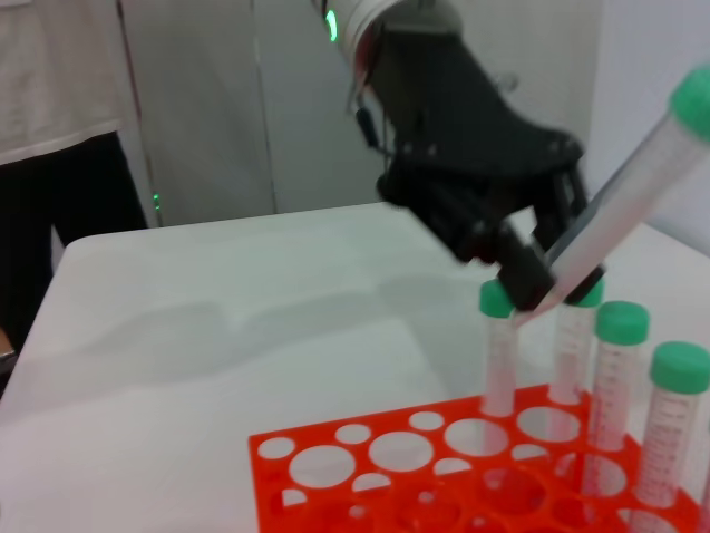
The point at column 246, row 310 closer than the point at column 426, row 259? (yes/no) Answer: yes
does the point at column 181, row 238 sit closer to the lens than the point at column 149, row 102 does
(yes/no) Answer: yes
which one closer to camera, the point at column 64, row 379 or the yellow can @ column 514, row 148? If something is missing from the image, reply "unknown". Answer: unknown
Does the photo show a rack? (yes/no) Answer: yes
